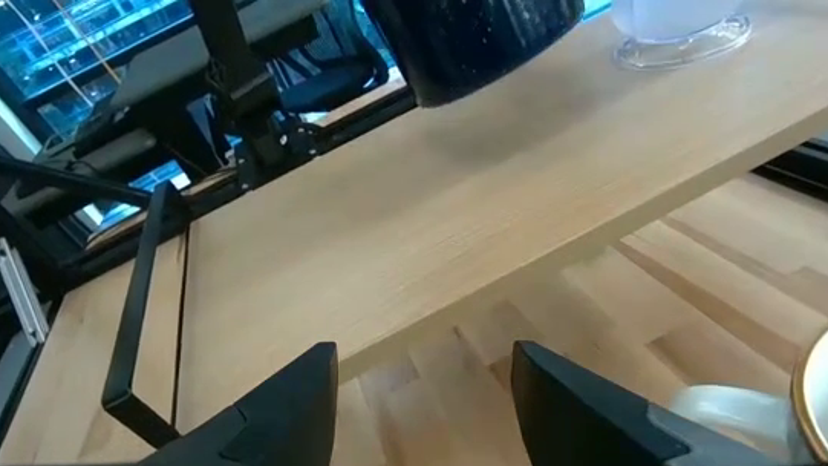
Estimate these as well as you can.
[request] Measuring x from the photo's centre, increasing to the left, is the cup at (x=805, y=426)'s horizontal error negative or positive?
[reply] Negative.
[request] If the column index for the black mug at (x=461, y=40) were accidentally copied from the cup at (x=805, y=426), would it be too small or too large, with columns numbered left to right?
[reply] Too large.
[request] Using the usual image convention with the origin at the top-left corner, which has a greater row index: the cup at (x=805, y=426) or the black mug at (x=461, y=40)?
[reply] The cup.
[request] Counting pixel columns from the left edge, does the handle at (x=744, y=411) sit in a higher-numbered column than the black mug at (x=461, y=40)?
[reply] Yes.
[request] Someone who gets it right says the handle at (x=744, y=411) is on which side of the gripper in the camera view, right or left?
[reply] Right.
